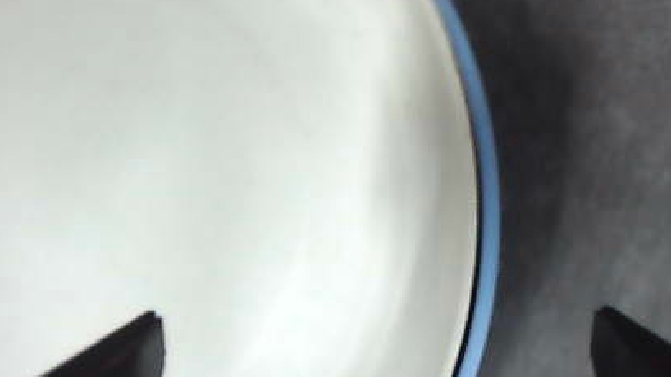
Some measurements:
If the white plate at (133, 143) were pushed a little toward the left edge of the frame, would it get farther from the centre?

Yes

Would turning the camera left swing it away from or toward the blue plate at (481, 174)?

Away from

